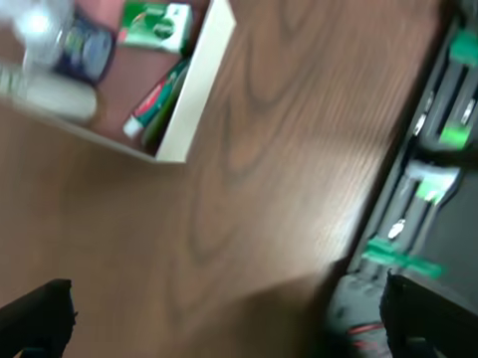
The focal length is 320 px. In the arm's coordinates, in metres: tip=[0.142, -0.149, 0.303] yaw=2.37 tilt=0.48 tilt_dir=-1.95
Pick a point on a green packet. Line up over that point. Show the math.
Green packet: pixel (154, 23)
Going straight down, the gripper lands at: (267, 203)
Error right in the image ≈ -0.138 m
Error up in the image ≈ 0.219 m
Image right, in the arm's axes = (cos(yaw), sin(yaw)) = (cos(2.37), sin(2.37)) = (-0.717, 0.697)
Image up, in the arm's axes = (-sin(yaw), cos(yaw)) = (-0.697, -0.717)
Move = error right * image right + error up * image up = -0.138 * (-0.717, 0.697) + 0.219 * (-0.697, -0.717) = (-0.054, -0.253) m
Goal = tip + move = (0.142, -0.149) + (-0.054, -0.253) = (0.088, -0.402) m
Distance to move = sqrt((-0.054)^2 + (-0.253)^2) = 0.259 m
Already lined up (within 0.02 m)? 0.259 >= 0.02, so no
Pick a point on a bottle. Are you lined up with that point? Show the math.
Bottle: pixel (69, 44)
Going straight down, the gripper lands at: (267, 203)
Error right in the image ≈ -0.213 m
Error up in the image ≈ 0.176 m
Image right, in the arm's axes = (cos(yaw), sin(yaw)) = (cos(2.37), sin(2.37)) = (-0.717, 0.697)
Image up, in the arm's axes = (-sin(yaw), cos(yaw)) = (-0.697, -0.717)
Move = error right * image right + error up * image up = -0.213 * (-0.717, 0.697) + 0.176 * (-0.697, -0.717) = (0.030, -0.275) m
Goal = tip + move = (0.142, -0.149) + (0.030, -0.275) = (0.172, -0.424) m
Distance to move = sqrt(0.030^2 + (-0.275)^2) = 0.277 m
Lined up (within 0.02 m)? 0.277 >= 0.02, so no
